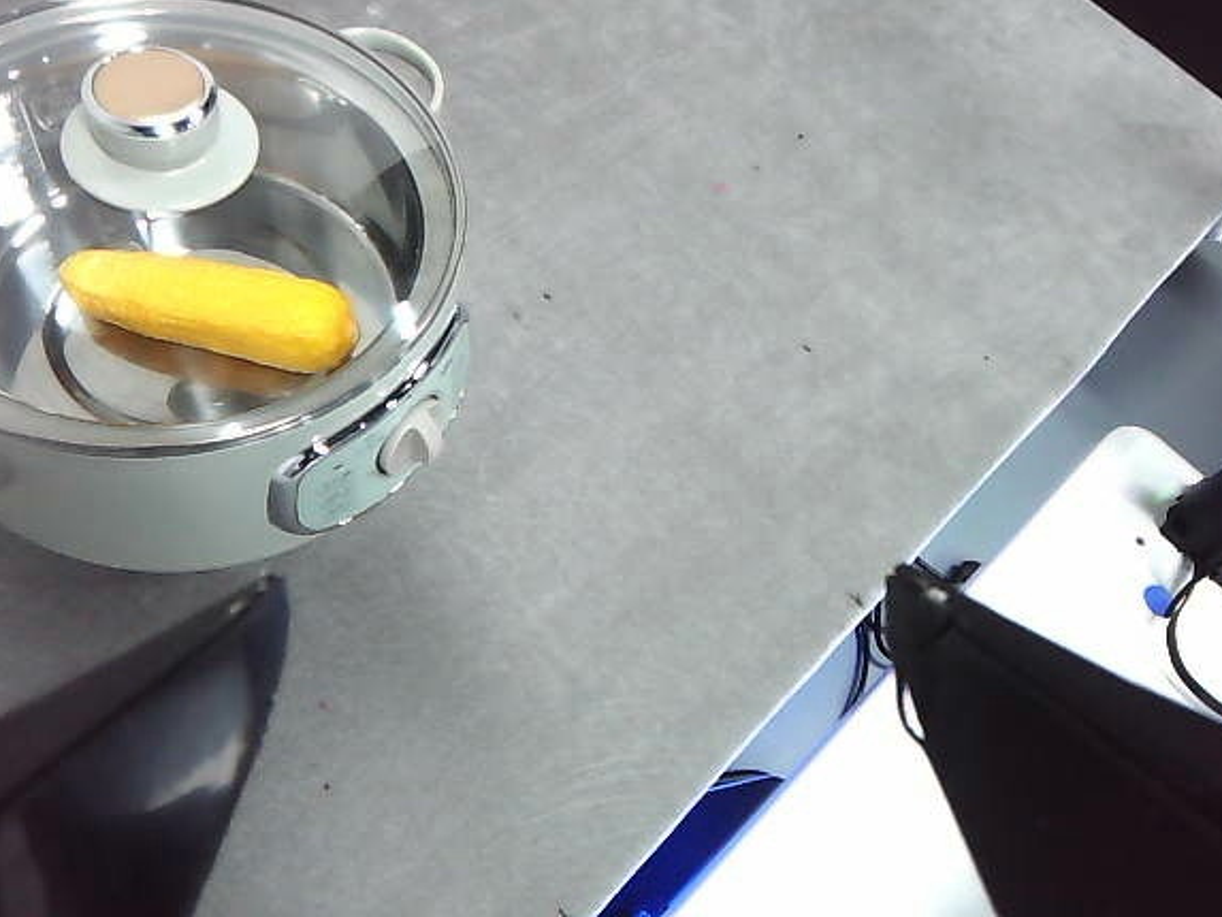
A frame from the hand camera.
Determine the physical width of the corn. Approx. 1.6 inches.
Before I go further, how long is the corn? Approx. 5.2 inches.
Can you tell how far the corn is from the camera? Approx. 16.6 inches.
